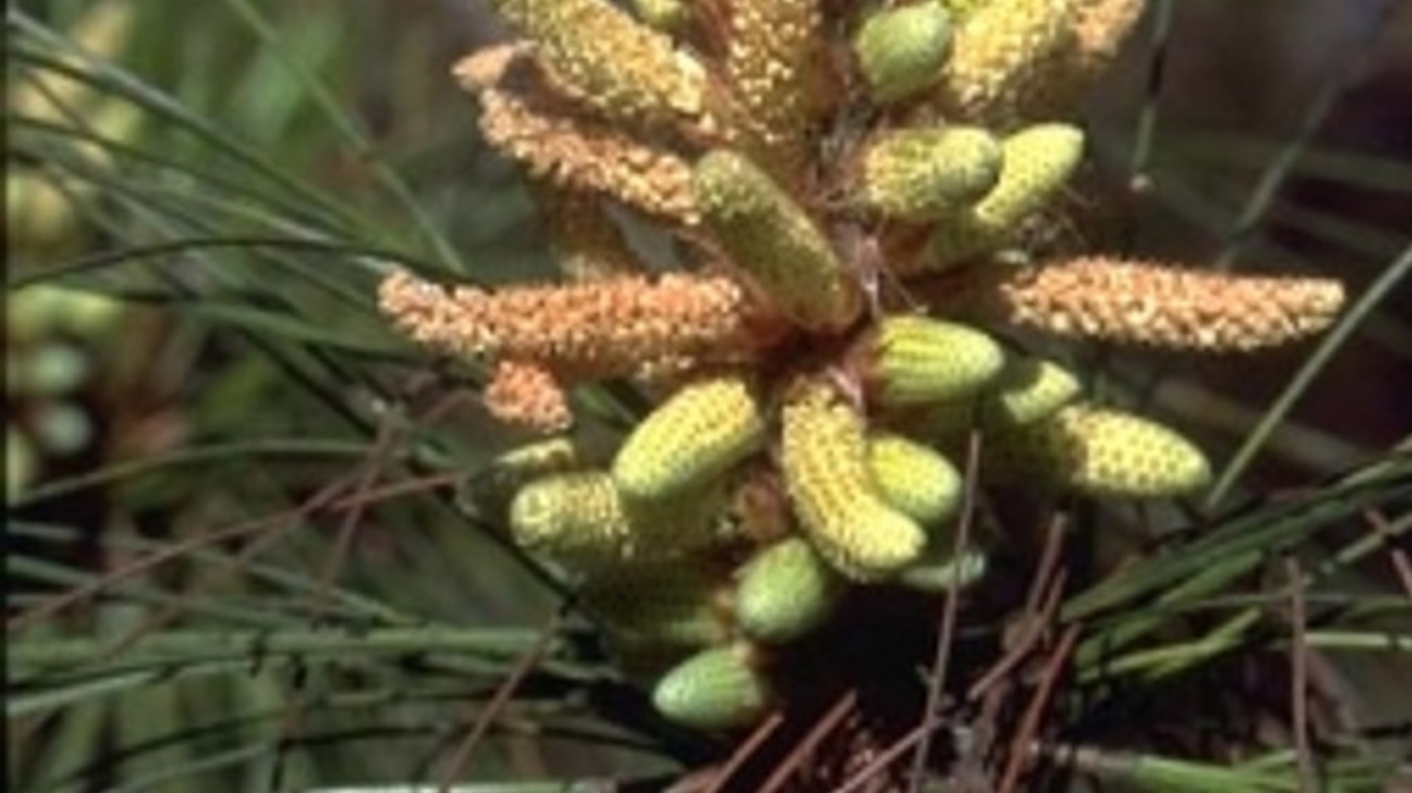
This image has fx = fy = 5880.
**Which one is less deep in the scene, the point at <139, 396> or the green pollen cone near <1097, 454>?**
Going with the green pollen cone near <1097, 454>.

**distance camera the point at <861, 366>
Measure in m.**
About 0.55m from the camera.

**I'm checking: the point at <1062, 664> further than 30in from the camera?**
no

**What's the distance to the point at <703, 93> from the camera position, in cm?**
56cm, roughly.

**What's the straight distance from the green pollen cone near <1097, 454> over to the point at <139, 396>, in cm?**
Close to 21cm.

